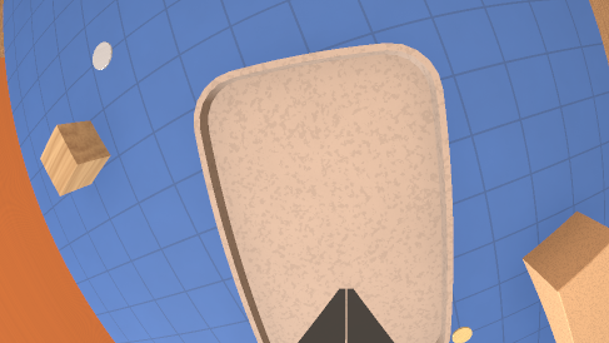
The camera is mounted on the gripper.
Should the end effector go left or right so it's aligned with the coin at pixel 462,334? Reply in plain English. To bring the tool in line with the coin at pixel 462,334, nudge it right.
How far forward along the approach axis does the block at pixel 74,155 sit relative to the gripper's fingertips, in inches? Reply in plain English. Along the gripper's pointing direction, the block at pixel 74,155 lies ahead of the fingertips by 1.1 inches.
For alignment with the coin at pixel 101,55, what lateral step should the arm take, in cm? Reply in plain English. The arm's lateral step to align the jaws with the coin at pixel 101,55 is 18.8 centimetres left.
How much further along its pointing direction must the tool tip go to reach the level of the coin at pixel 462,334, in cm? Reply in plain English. In the pointing direction, the distance still to close between the jaws and the coin at pixel 462,334 is 5.9 centimetres.
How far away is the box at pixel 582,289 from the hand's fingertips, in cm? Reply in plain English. From the fingertips, the distance to the box at pixel 582,289 comes to 16.7 centimetres.
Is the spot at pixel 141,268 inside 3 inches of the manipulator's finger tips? No.
